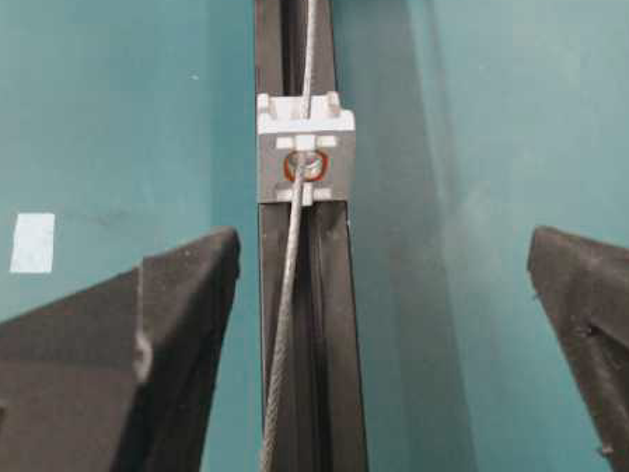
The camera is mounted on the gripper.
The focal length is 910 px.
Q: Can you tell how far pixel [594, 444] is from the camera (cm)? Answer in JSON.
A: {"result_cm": 21.4}
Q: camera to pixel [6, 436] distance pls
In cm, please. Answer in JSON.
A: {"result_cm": 7.2}
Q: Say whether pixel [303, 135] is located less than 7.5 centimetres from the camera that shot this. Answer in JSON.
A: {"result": false}
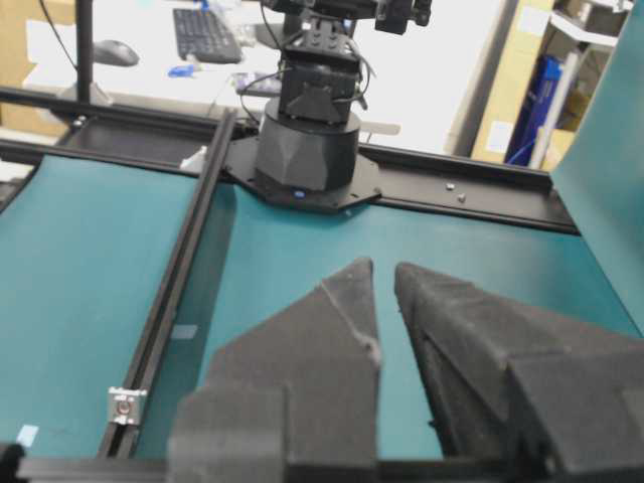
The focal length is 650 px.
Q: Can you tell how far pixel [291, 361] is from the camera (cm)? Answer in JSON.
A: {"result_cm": 8.5}
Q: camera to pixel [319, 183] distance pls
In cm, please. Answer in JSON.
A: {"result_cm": 79.2}
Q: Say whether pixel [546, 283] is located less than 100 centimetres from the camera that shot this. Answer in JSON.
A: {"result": true}
